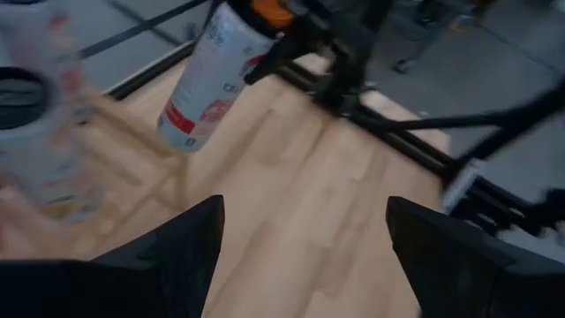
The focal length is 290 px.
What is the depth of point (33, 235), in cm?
27.7
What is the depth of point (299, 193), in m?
0.60
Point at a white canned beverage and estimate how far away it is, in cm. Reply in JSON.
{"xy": [232, 47], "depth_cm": 24.1}
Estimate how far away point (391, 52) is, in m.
2.77
